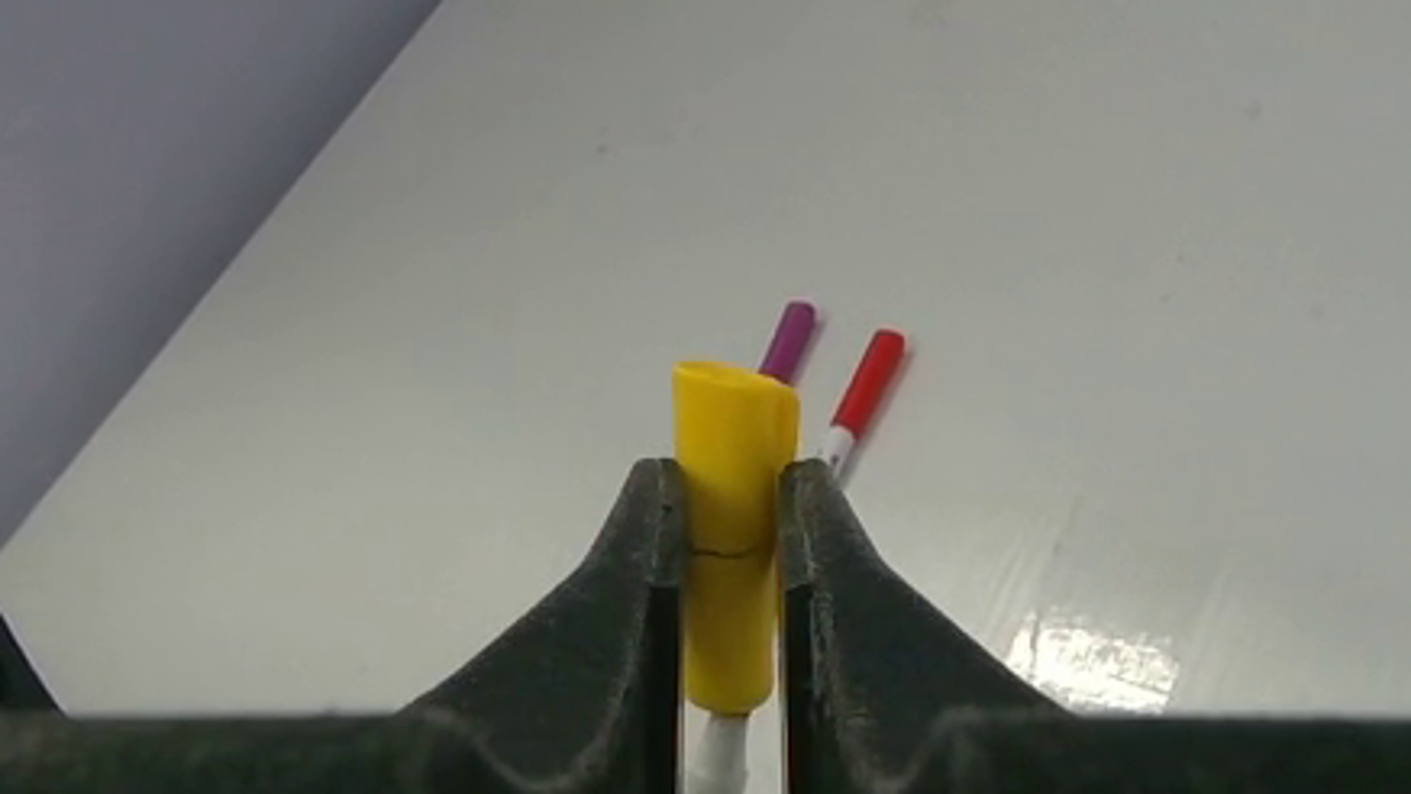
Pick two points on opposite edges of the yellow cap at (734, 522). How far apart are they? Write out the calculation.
Actual span ≈ 4.2 cm
Opposite edges: (734, 369), (734, 714)
Span in pixels = 714 − 369 = 345 px
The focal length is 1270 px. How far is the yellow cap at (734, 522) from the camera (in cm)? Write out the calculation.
Depth = focal length × actual span ÷ span in pixels = 1270 × 4.2 ÷ 345 = 15.5 cm
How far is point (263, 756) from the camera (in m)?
0.035
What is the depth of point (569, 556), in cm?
47.3
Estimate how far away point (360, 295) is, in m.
0.647
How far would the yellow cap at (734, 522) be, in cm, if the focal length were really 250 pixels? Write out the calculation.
Depth = focal length × actual span ÷ span in pixels = 250 × 4.2 ÷ 345 = 3.0 cm
